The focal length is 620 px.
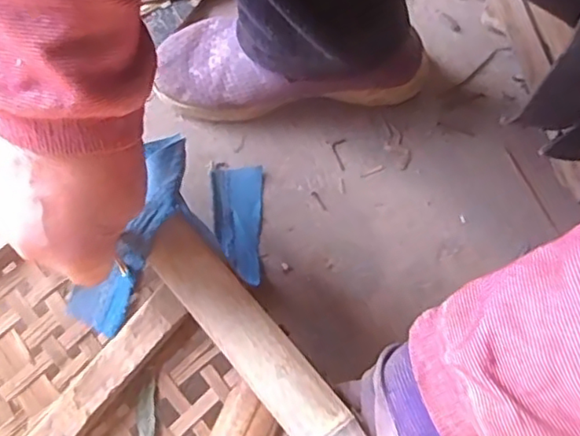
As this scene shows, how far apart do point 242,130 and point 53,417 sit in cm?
30.3

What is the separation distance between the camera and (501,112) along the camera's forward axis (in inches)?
23.26

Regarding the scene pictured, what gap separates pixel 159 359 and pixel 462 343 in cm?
18.6

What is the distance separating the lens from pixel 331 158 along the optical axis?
566 mm

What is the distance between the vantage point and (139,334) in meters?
0.365

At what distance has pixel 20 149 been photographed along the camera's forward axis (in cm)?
27.5

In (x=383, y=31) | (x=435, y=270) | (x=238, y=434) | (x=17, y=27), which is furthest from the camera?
(x=435, y=270)

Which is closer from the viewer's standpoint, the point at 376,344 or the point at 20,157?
the point at 20,157

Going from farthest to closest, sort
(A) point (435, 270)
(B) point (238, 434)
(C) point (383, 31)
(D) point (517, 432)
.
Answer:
(A) point (435, 270) → (C) point (383, 31) → (B) point (238, 434) → (D) point (517, 432)

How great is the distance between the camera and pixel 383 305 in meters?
0.520

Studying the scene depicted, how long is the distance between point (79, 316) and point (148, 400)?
2.63 inches

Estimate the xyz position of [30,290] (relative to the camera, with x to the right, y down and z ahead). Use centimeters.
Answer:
(-16.4, 4.6, 38.9)

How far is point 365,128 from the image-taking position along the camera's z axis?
577 mm

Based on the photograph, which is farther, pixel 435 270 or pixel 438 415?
pixel 435 270

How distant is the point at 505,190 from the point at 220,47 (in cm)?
29.0

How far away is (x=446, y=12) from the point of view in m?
0.624

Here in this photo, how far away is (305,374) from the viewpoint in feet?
1.141

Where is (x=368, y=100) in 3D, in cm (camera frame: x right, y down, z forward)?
(7.2, -10.9, 56.8)

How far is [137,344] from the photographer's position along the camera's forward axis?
1.192 ft

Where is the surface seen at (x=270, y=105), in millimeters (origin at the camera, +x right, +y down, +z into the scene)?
(-17, -101, 557)

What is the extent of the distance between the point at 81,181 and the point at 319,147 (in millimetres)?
321

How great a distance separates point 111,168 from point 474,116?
408 mm
